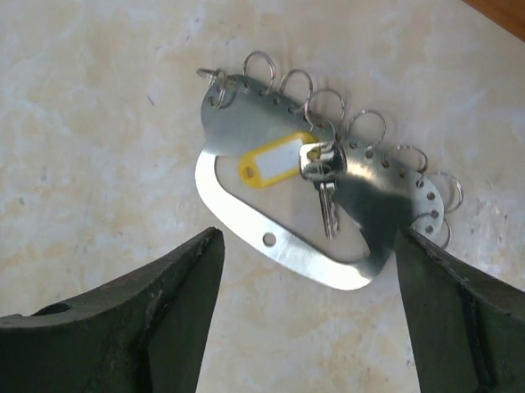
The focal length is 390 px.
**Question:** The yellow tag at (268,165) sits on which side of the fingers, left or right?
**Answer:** left

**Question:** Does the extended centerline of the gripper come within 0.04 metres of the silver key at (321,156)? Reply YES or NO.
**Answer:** YES

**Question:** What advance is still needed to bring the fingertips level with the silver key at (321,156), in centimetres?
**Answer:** 6.8

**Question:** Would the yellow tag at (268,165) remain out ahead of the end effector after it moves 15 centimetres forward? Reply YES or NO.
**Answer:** NO

